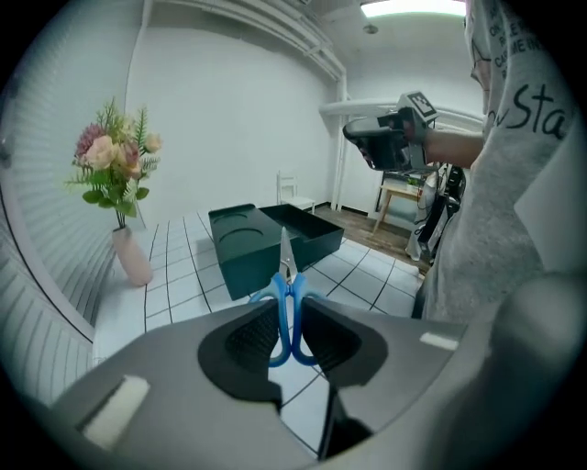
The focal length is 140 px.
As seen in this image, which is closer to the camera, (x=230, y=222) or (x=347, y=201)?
(x=230, y=222)

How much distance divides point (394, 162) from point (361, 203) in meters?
2.908

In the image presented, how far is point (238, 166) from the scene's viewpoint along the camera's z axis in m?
1.502

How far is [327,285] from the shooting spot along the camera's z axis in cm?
23.9

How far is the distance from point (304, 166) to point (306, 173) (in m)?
0.158

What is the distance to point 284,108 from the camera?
1612mm

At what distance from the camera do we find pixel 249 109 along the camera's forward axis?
4.236ft

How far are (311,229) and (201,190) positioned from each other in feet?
4.473

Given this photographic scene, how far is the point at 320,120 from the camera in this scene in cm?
220.7

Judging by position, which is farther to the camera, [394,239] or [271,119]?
[394,239]

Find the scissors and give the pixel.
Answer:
(286, 302)

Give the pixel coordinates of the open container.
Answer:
(267, 241)

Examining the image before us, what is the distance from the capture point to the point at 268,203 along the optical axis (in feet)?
6.683

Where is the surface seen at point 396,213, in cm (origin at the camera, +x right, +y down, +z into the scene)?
(220.5, -38.3, 240.9)

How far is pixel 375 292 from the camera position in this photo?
0.711 feet

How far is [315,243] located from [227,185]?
1535mm

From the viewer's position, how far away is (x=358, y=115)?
2.035 metres

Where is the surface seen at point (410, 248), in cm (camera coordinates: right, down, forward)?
(159.8, 21.4, 147.5)

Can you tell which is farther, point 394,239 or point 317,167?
point 317,167
